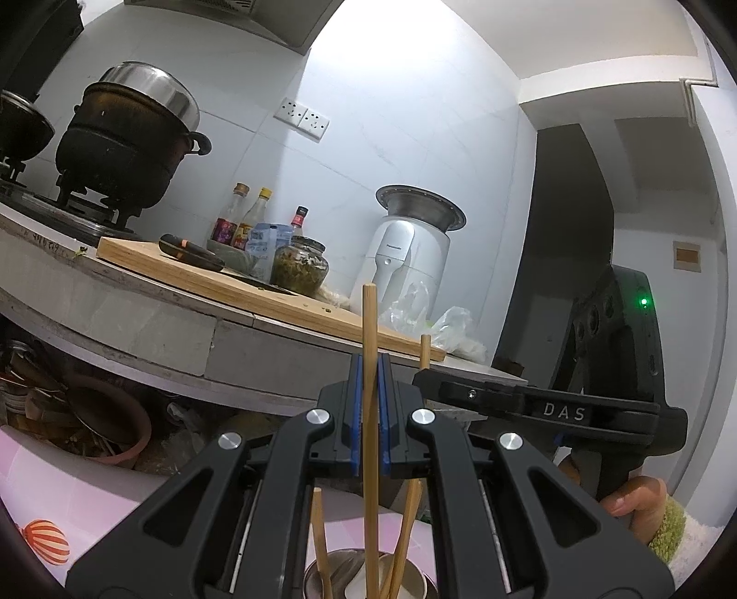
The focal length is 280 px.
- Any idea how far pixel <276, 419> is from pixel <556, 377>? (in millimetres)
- They're about 4657 mm apart.
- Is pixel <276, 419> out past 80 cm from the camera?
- Nope.
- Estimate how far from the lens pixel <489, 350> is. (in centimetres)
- It's roughly 142.2 cm from the lens.
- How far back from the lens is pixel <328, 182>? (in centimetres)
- Close to 84.1 cm.
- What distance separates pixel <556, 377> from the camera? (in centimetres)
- It's about 368.7 cm away.
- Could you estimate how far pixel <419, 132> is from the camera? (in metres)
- Approximately 1.000 m.
